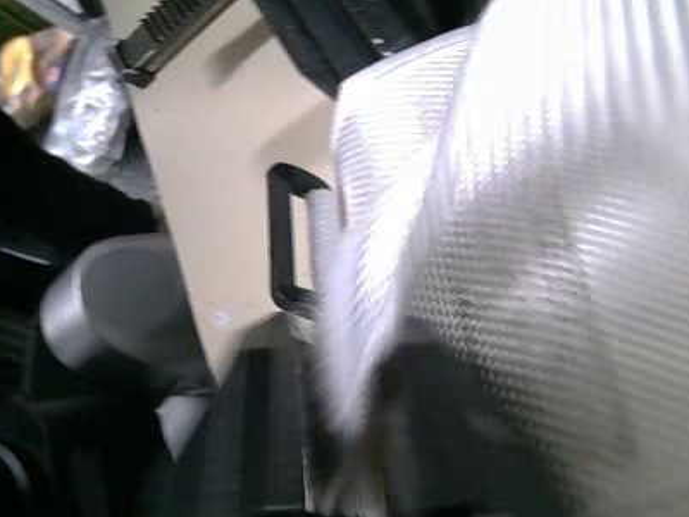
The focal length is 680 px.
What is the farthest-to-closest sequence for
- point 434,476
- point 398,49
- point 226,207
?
point 226,207 > point 398,49 > point 434,476

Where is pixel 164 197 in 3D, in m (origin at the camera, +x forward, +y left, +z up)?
(0.229, 0.062, 0.021)

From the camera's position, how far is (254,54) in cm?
21.9

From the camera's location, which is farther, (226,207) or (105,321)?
(105,321)

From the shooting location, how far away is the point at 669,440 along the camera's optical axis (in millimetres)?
98

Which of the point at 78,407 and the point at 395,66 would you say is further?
the point at 78,407

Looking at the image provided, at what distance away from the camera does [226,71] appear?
22.5 centimetres

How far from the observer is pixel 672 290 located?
0.342 feet

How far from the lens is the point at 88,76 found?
48.11 inches

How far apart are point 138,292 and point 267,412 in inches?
12.53

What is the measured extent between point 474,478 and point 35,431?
291 millimetres

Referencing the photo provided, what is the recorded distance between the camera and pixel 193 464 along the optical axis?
0.071 m

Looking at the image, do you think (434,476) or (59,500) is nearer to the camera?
(434,476)

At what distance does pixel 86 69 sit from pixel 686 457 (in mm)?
1309

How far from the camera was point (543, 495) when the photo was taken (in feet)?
0.238

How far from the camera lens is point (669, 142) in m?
0.109

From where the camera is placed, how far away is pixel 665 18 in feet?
0.373

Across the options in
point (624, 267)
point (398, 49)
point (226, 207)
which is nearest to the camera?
point (624, 267)

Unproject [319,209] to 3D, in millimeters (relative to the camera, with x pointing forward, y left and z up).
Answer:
(120, 5, 9)

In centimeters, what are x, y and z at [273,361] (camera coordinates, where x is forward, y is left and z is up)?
(8.4, 0.9, -1.3)

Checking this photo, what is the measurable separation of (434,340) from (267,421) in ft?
0.086

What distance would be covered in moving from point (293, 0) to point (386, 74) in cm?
5.3
